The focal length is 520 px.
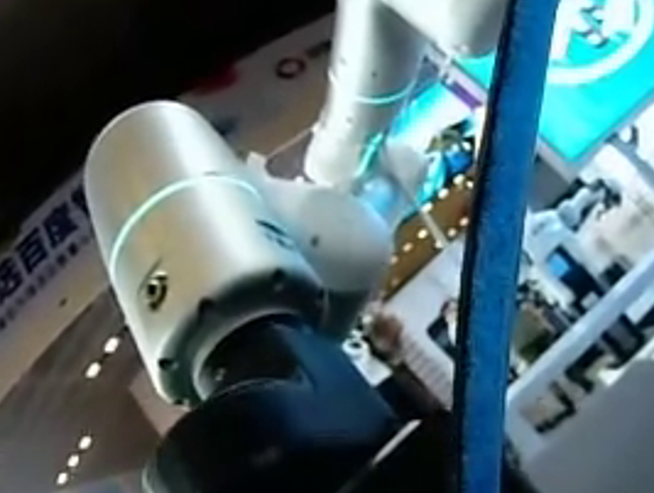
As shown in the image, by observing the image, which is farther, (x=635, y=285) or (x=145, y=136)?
(x=635, y=285)

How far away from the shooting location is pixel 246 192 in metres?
0.277

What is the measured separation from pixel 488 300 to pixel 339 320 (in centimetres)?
27.6

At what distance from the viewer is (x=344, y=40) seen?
46.7 centimetres

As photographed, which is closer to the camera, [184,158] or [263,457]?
[263,457]

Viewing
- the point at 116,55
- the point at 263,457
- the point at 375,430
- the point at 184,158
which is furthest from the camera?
the point at 116,55

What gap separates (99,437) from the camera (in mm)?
5939

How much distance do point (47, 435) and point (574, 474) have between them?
689.1 centimetres

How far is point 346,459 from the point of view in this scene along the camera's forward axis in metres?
0.169

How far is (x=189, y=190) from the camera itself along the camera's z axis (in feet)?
0.858

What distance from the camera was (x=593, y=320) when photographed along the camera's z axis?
207.3 centimetres

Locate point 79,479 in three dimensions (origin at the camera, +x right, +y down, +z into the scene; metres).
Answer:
(-3.291, 2.559, 5.515)

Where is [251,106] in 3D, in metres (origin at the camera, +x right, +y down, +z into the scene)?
(-1.122, -1.927, 6.989)

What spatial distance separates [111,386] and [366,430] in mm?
7161

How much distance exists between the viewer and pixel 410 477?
17.5cm

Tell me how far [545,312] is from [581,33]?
71.77 inches

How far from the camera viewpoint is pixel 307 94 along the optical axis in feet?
22.741

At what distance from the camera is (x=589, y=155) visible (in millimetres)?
1353

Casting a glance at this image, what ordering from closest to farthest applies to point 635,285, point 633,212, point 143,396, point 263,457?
point 263,457
point 635,285
point 633,212
point 143,396

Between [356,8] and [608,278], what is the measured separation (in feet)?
10.064

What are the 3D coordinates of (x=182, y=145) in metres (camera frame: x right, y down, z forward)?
(-0.085, -0.059, 0.290)

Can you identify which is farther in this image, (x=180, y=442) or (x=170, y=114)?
(x=170, y=114)

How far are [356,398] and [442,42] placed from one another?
0.936 ft
